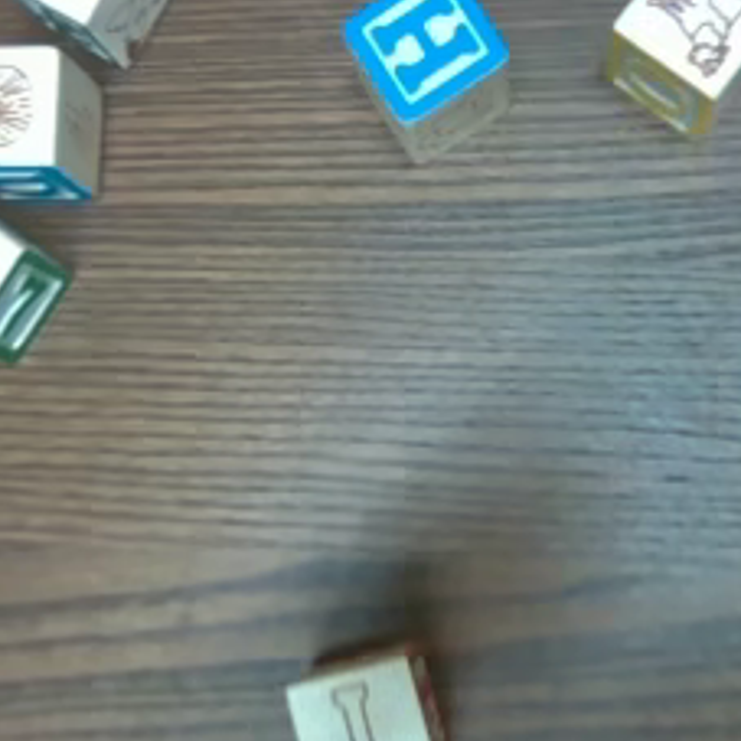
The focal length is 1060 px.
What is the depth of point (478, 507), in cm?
27.3
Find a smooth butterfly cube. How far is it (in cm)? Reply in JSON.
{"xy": [706, 11], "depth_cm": 23.7}
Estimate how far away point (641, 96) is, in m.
0.263
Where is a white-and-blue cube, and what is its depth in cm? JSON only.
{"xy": [422, 37], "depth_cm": 24.4}
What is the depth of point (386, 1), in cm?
24.4
